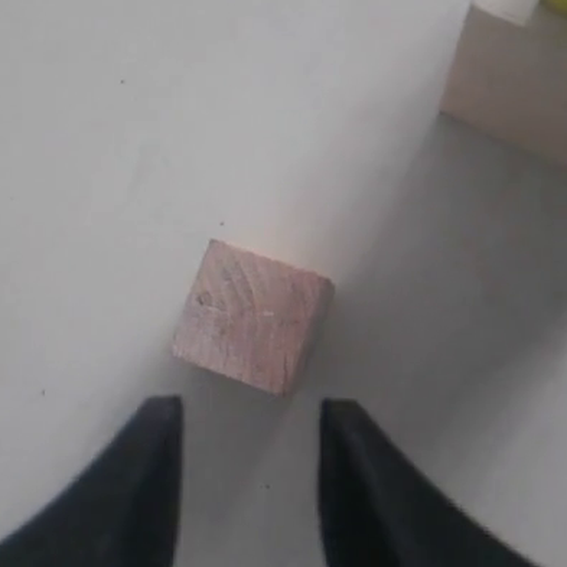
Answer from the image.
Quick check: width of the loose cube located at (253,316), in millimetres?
Roughly 40 millimetres.

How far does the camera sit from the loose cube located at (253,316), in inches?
Roughly 8.3 inches.

